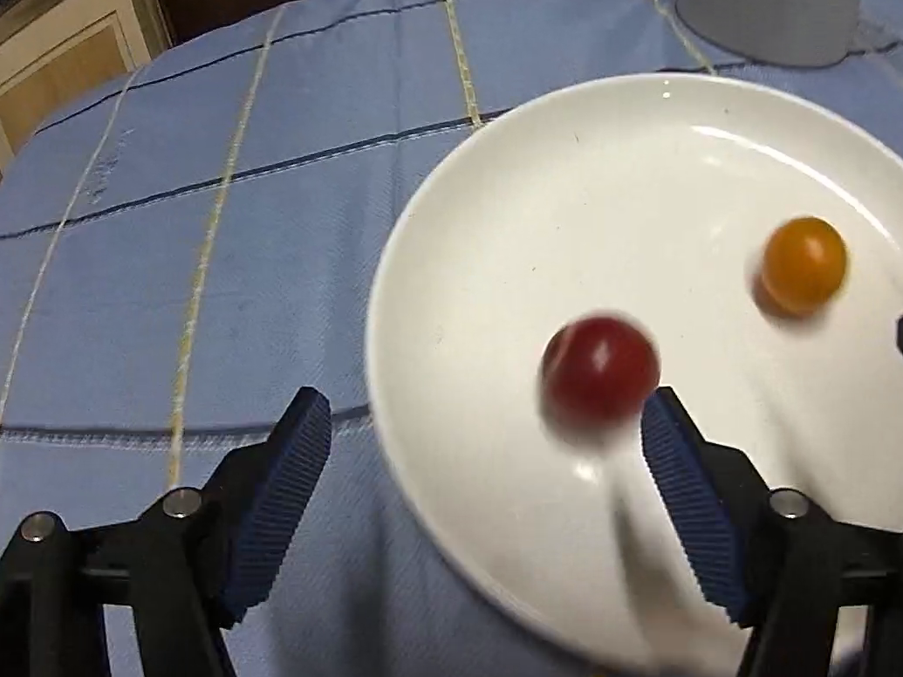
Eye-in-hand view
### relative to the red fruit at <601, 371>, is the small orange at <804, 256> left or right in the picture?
Right.

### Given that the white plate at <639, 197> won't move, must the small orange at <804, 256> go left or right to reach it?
Left.

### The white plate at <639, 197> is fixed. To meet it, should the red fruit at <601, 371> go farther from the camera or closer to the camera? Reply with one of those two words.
Farther.

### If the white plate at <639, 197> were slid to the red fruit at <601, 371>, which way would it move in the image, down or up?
Down.

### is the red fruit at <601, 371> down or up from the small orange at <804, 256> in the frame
Down.

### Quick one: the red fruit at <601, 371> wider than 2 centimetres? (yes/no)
Yes.

